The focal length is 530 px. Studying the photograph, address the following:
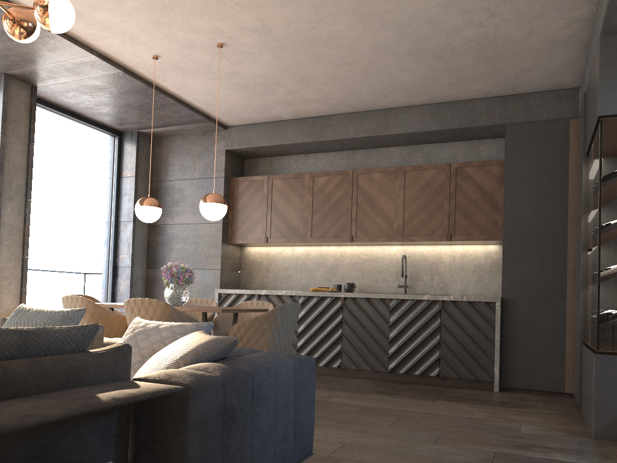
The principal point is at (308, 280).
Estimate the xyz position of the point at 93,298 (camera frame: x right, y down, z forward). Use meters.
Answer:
(-2.13, 0.18, 5.28)

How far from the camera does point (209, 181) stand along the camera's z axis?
6.94 m

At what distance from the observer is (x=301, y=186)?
6.57 meters

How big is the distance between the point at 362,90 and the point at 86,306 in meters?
3.47

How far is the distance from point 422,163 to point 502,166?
39.7 inches

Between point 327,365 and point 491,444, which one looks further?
point 327,365

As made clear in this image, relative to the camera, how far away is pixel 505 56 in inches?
184

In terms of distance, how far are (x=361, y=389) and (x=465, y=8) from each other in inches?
134

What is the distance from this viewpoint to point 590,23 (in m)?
4.09

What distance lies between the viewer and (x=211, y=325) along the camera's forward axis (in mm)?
2813

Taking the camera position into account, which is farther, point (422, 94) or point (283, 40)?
point (422, 94)

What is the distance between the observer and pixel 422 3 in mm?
3896

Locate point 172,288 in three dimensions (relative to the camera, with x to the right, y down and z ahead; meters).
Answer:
(-1.18, 0.07, 4.60)

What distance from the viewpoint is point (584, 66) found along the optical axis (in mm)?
4819

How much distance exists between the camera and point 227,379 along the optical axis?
1.99 meters

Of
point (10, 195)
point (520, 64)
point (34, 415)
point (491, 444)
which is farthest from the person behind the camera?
point (10, 195)

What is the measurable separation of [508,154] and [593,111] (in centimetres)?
153

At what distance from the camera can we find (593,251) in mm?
3886

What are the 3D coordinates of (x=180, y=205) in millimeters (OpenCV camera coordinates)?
(-1710, -1002, 7108)

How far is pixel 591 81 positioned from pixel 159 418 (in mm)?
4165

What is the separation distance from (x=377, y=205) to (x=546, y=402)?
9.02 feet

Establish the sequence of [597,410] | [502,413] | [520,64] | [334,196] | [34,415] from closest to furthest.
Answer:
[34,415], [597,410], [502,413], [520,64], [334,196]
